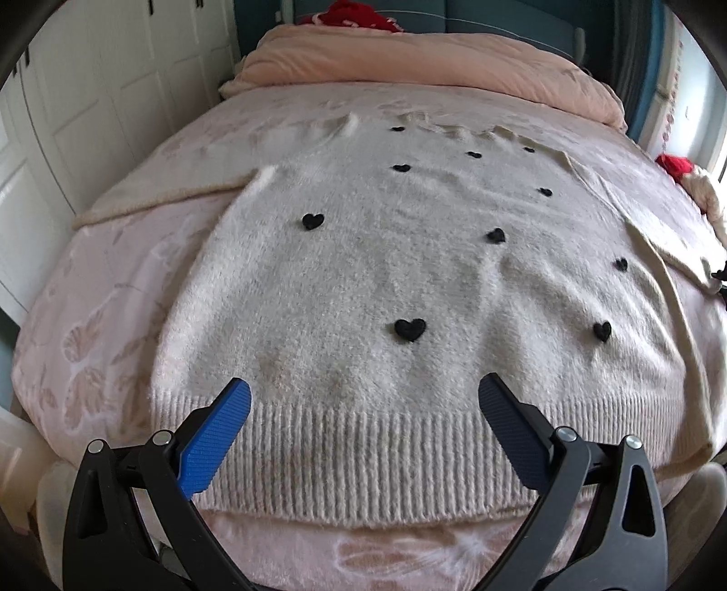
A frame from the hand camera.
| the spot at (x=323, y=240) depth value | 22 centimeters. |
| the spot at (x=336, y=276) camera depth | 20 centimeters. |
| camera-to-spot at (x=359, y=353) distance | 15 centimeters. |
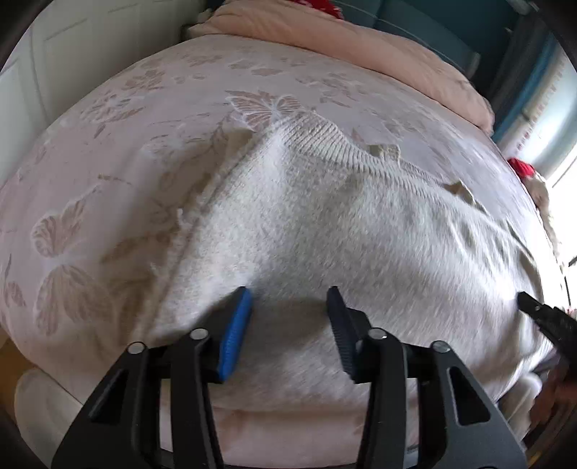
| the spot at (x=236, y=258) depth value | 12 centimeters. |
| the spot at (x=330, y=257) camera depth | 14 centimeters. |
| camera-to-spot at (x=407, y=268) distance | 14 centimeters. |
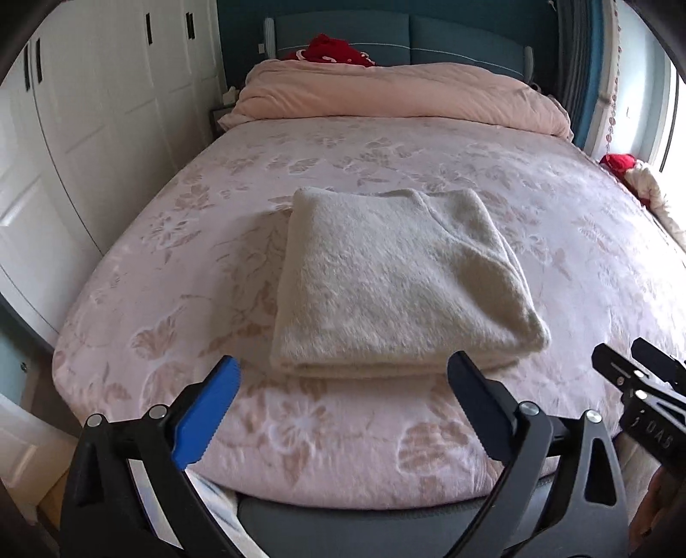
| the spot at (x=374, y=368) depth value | 21 centimeters. |
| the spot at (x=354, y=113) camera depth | 83 centimeters. |
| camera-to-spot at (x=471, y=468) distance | 16 centimeters. |
